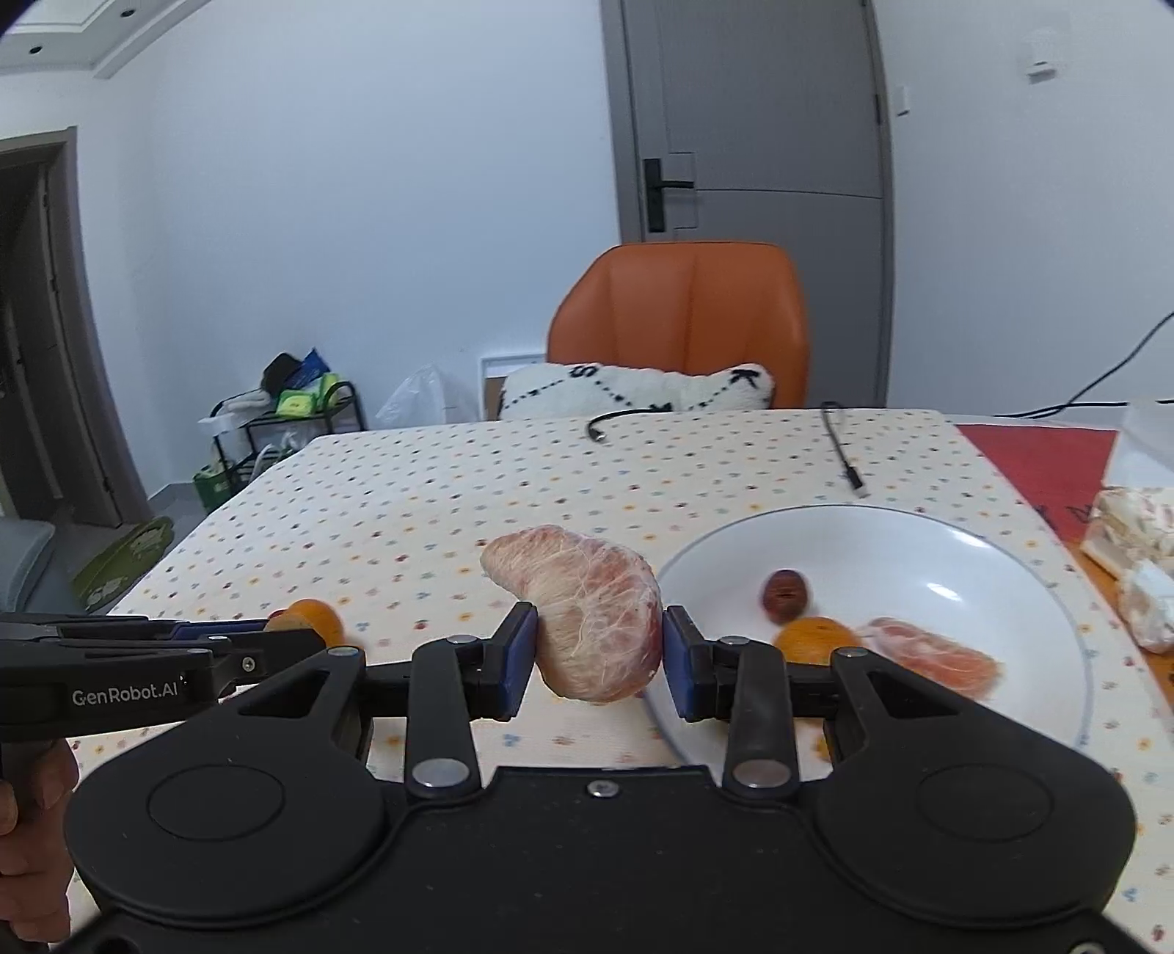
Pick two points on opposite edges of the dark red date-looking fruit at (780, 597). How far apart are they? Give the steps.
Actual span ≈ 2.5 cm
Edge pixels: (761, 608), (806, 584)
Span in the image = √((806 − 761)² + (608 − 584)²) = 51 px
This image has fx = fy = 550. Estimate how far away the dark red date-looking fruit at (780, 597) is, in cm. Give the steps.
Distance from the camera = focal length × actual span ÷ span in the image = 550 × 2.5 ÷ 51 = 27.0 cm
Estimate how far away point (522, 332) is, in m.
1.752
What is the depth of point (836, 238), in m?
1.502
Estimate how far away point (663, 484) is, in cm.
42.0
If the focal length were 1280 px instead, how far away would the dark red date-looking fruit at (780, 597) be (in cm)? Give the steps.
Distance from the camera = focal length × actual span ÷ span in the image = 1280 × 2.5 ÷ 51 = 62.7 cm
